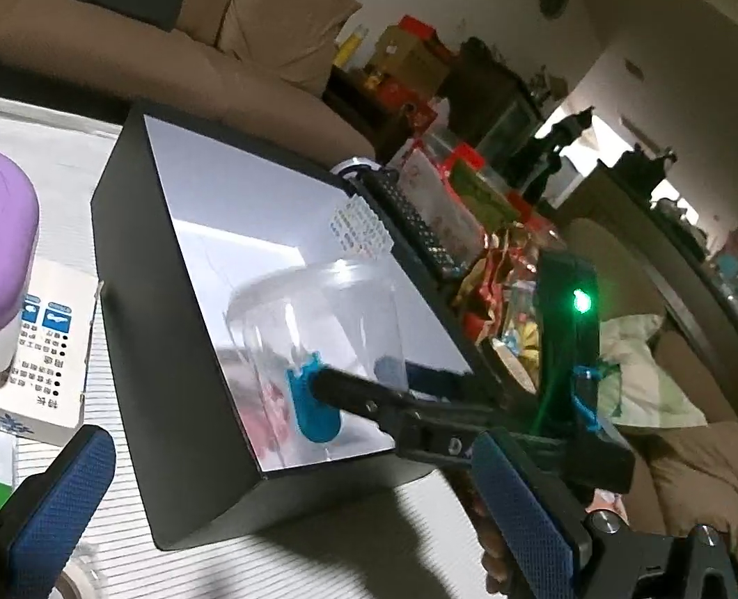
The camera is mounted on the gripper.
less depth (the point at (29, 571) vs the point at (217, 540))	point at (29, 571)
camera depth of the point at (570, 37) (meters)	2.67
depth at the point at (158, 289) (meters)	0.21
distance from camera to the point at (592, 56) (meters)	2.98
the point at (273, 196) depth (meters)	0.45
the point at (567, 168) depth (meters)	3.24
true distance the point at (570, 37) to the point at (273, 196) (meters)	3.43
